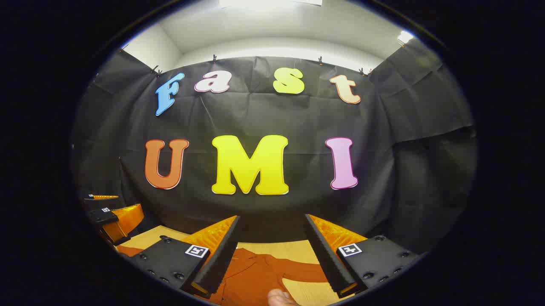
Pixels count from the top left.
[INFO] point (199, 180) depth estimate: 20.8 inches.
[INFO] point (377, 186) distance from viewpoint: 22.9 inches.
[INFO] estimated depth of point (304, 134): 23.8 inches.
